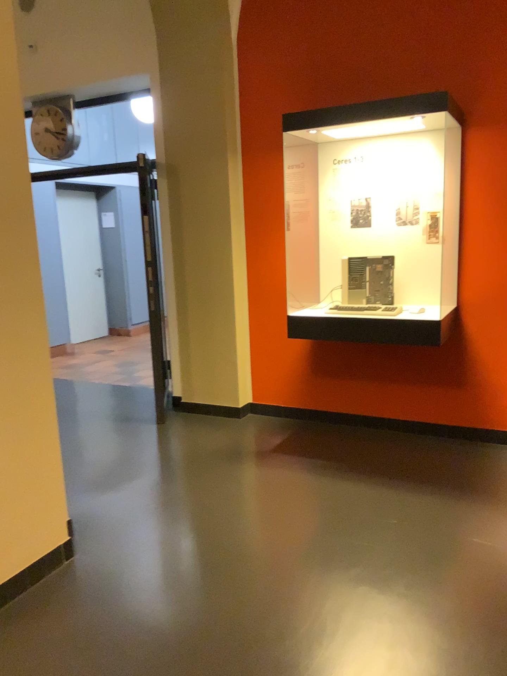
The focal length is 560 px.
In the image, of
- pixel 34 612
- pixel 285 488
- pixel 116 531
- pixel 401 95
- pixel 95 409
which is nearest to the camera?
pixel 34 612

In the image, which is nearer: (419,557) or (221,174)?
(419,557)

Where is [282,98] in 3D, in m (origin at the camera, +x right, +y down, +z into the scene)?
(0.21, -1.61, 3.89)

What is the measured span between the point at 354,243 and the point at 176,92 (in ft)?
5.65

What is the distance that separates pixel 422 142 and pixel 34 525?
3.00m

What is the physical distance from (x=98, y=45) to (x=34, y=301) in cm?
299

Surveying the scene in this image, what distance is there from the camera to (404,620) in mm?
2029

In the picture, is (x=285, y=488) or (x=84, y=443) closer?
(x=285, y=488)

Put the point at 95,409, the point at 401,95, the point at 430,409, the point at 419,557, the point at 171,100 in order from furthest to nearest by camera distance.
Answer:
the point at 95,409
the point at 171,100
the point at 430,409
the point at 401,95
the point at 419,557

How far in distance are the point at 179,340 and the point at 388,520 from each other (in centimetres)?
235

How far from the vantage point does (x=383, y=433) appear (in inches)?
152

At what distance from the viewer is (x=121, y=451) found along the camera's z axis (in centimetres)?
375

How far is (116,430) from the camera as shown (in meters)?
4.15

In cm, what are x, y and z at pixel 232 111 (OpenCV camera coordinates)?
(-14, -155, 398)

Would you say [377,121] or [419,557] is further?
[377,121]

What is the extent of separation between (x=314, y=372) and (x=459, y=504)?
1.56m

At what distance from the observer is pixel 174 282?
443 cm

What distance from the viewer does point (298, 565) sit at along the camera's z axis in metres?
2.39

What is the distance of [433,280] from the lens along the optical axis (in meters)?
3.63

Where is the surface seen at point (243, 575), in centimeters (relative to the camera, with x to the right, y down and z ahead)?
(-4, 102, 233)

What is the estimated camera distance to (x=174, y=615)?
83.1 inches

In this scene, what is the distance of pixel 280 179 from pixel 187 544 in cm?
254

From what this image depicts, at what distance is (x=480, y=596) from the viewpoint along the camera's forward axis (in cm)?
215
